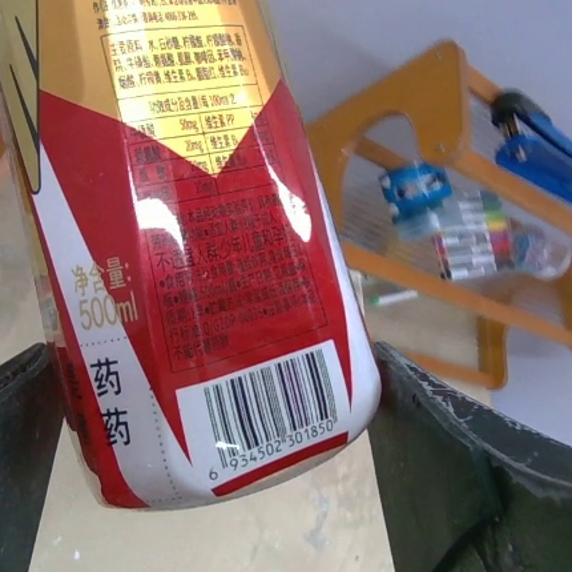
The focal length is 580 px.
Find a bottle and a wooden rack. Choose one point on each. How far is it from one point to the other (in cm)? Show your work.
Bottle: at (214, 358), depth ≈ 10.6 cm
Wooden rack: at (430, 92), depth ≈ 45.2 cm
Difference in the image plane ≈ 21.4 cm
Depth difference = 45.2 - 10.6 = 34.6 cm
Distance = sqrt(difference in the image plane^2 + depth difference^2) = sqrt(21.4^2 + 34.6^2) = 40.7 cm
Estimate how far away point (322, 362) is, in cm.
11.2
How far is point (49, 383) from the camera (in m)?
0.13
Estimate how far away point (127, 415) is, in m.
0.10
